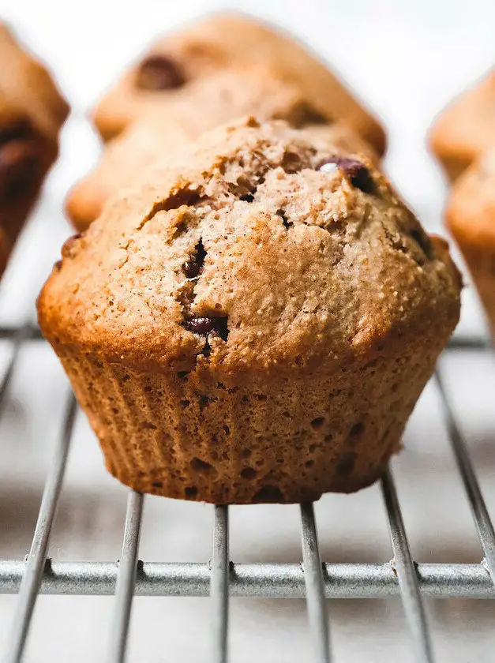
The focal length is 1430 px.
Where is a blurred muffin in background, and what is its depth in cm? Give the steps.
Location: (199, 120)
Endpoints: (69, 196), (310, 99)
Size in the image = √((310 − 69)² + (196 − 99)²) = 260 px
Actual size ≈ 5.4 cm
Distance = focal length × actual size ÷ size in the image = 1430 × 5.4 ÷ 260 = 29.7 cm
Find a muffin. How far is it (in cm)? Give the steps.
Location: (253, 320)
Endpoints: (73, 380), (445, 254)
Size in the image = √((445 − 73)² + (380 − 254)²) = 393 px
Actual size ≈ 6.5 cm
Distance = focal length × actual size ÷ size in the image = 1430 × 6.5 ÷ 393 = 23.7 cm
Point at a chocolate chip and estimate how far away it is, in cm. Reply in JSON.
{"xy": [350, 171], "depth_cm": 24.5}
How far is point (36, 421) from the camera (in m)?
0.319
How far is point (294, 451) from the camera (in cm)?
24.2
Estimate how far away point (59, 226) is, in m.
0.368
